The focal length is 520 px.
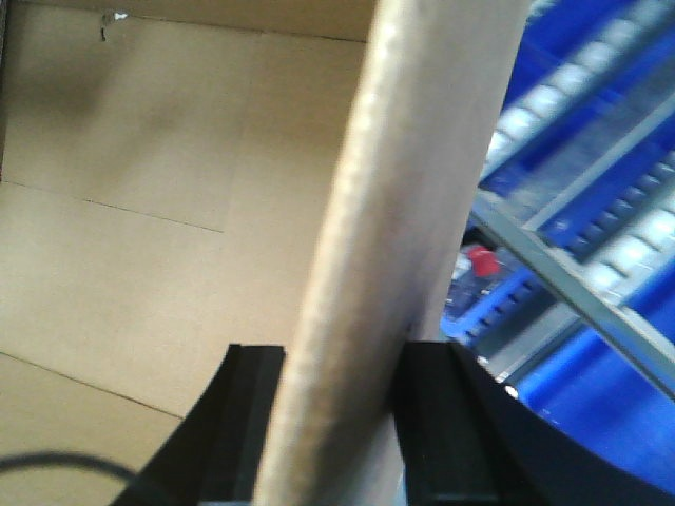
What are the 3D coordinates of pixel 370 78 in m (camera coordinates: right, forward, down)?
(0.005, 0.071, -0.021)

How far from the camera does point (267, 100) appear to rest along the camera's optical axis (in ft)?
1.112

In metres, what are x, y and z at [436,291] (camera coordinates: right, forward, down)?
(0.028, 0.149, 0.016)

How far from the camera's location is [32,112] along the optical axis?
0.396 metres

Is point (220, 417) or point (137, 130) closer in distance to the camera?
point (220, 417)

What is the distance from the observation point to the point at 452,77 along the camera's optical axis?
3.50 inches

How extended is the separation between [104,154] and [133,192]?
0.115ft

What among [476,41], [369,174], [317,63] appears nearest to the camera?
[369,174]

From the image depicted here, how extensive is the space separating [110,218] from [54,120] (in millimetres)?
90

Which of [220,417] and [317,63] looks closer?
[220,417]

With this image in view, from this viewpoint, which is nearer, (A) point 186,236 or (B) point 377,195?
(B) point 377,195

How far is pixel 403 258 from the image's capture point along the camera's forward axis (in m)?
0.088

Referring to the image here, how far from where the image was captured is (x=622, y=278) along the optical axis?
0.468m

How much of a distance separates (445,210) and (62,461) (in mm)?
247

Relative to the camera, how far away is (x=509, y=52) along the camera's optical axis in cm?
16.2

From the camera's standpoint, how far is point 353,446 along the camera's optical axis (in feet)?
0.293

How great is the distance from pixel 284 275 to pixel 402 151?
262 mm

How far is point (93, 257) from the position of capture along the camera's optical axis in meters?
0.364

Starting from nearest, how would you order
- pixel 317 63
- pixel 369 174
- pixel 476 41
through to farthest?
pixel 369 174
pixel 476 41
pixel 317 63

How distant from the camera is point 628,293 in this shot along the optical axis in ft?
1.534

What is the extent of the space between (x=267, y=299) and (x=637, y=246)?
34.7cm

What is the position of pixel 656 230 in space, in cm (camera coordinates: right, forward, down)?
(28.7, 47.5, -0.5)

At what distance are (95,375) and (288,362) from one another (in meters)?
0.333
